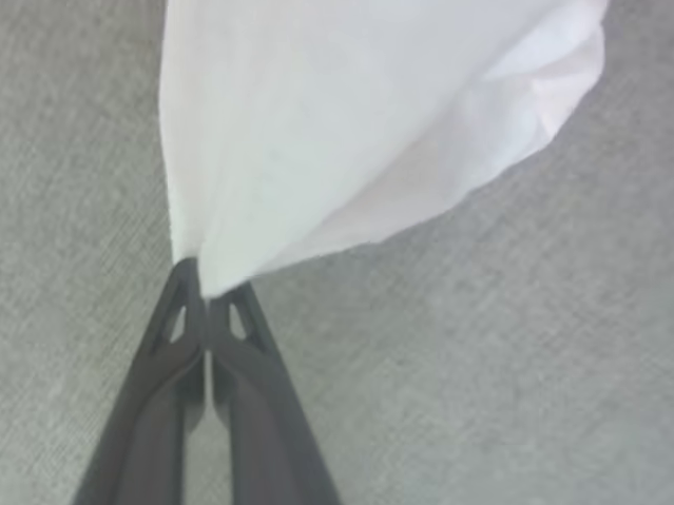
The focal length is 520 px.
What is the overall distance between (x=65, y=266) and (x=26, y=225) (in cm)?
1.6

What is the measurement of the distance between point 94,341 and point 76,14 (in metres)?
0.09

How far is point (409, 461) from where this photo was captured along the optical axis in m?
0.17

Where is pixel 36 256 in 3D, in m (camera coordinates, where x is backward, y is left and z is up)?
(-0.132, 0.084, -0.001)

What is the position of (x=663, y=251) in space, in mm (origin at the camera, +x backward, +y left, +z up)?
(-152, -85, 1)

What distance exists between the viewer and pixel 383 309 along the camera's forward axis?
0.480ft

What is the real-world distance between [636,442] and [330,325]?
0.338 ft

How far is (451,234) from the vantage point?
5.56 inches

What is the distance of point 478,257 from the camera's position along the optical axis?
14.5 centimetres

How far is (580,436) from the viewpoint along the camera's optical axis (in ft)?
0.56

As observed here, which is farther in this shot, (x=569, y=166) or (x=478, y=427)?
(x=478, y=427)

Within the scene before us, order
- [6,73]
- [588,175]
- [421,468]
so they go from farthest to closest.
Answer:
[421,468], [588,175], [6,73]

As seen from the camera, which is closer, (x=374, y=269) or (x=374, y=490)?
(x=374, y=269)

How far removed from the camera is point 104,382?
0.15 meters

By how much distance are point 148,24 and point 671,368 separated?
173mm

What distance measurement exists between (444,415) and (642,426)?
61mm

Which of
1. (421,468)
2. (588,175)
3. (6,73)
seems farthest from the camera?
(421,468)

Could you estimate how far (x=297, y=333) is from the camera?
146 millimetres

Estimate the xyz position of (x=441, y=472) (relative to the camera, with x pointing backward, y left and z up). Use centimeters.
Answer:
(-16.8, -3.1, -6.8)

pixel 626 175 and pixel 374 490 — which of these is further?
pixel 374 490

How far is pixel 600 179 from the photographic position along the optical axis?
0.14m

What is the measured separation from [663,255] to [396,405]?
0.08 m

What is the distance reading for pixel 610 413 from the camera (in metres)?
0.17
